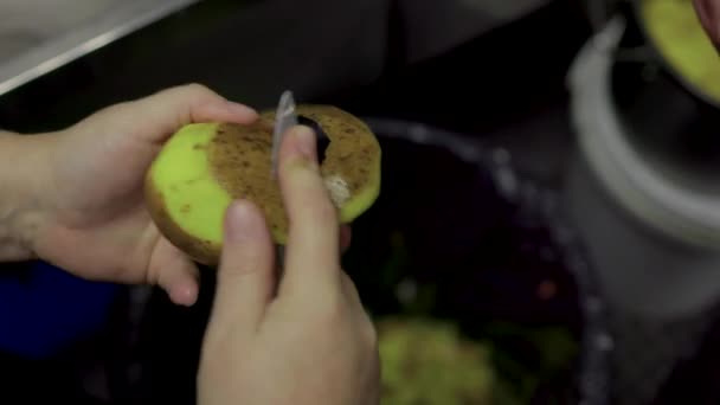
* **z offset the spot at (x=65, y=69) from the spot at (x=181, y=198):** 117 millimeters.
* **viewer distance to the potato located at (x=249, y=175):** 536 millimeters.
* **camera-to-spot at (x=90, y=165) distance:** 594 millimeters.
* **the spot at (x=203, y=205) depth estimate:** 527 millimeters.
